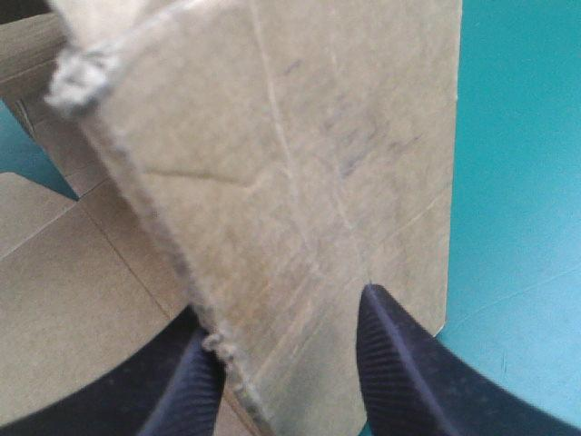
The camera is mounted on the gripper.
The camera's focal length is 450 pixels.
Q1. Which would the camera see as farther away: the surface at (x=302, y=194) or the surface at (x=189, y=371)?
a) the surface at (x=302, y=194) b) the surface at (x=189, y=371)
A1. a) the surface at (x=302, y=194)

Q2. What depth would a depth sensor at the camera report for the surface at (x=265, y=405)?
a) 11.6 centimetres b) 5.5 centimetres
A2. a) 11.6 centimetres

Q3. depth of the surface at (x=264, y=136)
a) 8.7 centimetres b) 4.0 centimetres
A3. a) 8.7 centimetres

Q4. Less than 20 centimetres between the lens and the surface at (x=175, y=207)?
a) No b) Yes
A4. b) Yes

